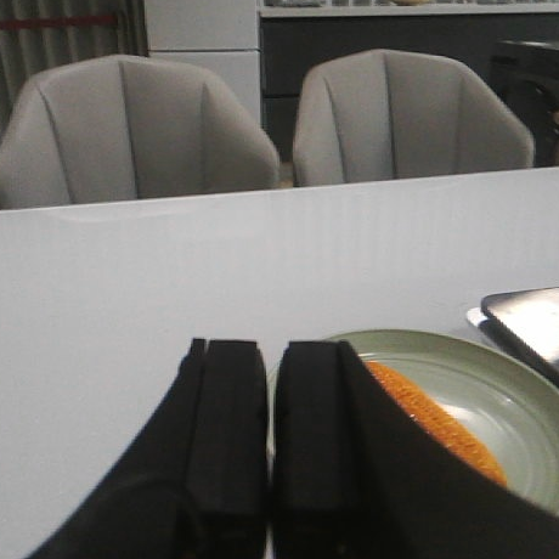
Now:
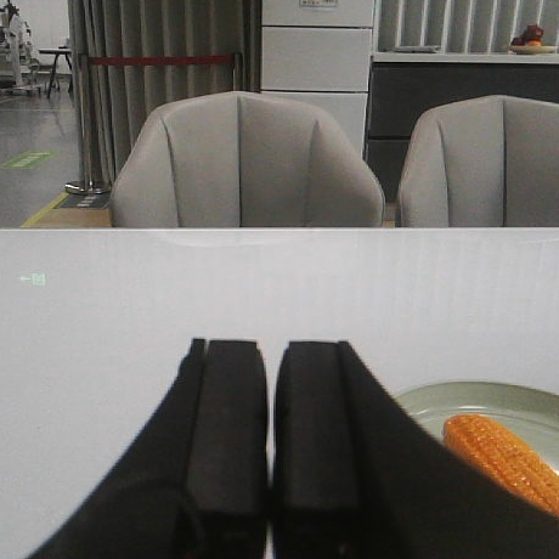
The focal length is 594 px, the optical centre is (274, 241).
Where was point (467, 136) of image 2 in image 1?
[354, 92]
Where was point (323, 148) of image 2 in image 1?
[214, 111]
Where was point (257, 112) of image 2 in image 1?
[141, 76]
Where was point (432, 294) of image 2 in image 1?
[327, 250]
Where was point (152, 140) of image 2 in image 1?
[31, 112]
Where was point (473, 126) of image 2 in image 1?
[359, 82]
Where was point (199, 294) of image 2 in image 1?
[96, 273]
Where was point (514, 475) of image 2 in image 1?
hidden
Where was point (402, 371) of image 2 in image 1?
[303, 328]
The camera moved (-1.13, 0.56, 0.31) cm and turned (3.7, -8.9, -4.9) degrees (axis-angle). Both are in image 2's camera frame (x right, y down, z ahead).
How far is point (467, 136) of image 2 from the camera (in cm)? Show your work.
Same point in image 1: (354, 92)
Lens distortion: small
Without the rotation = (354, 92) rotated by (-3.7, 8.9, 4.9) degrees = (460, 139)
Shift in x = 460 − 467 = -7 px, too small to triangulate
Depth by eye ≈ 117.8 cm
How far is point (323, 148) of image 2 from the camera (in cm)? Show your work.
Same point in image 1: (214, 111)
Lens distortion: small
Without the rotation = (214, 111) rotated by (-3.7, 8.9, 4.9) degrees = (316, 150)
Shift in x = 316 − 323 = -7 px, too small to triangulate
Depth by eye ≈ 111.6 cm
